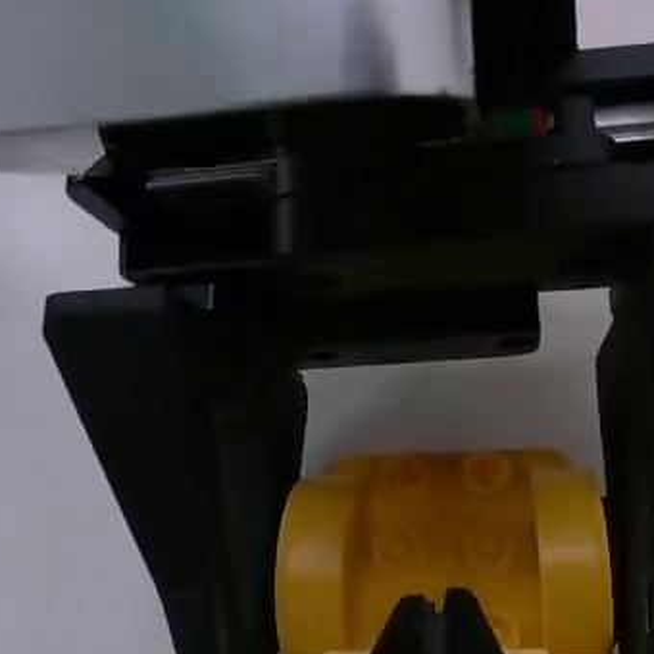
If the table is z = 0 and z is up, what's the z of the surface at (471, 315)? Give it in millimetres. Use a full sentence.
Measured up from the table, the surface at (471, 315) is at 40 millimetres.
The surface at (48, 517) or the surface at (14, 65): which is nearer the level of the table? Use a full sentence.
The one that's lower is the surface at (48, 517).
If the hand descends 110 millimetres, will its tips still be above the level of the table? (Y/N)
N
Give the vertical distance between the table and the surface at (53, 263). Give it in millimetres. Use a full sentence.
The surface at (53, 263) is 0 millimetres above the table.
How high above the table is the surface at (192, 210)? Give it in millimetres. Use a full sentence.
The surface at (192, 210) is 78 millimetres above the table.
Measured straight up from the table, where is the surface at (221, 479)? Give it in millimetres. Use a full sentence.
The surface at (221, 479) is 50 millimetres above the table.
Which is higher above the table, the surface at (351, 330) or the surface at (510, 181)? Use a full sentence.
Of the surface at (351, 330) and the surface at (510, 181), the surface at (510, 181) is higher.
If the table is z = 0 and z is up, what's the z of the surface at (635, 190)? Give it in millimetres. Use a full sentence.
The surface at (635, 190) is 82 millimetres above the table.
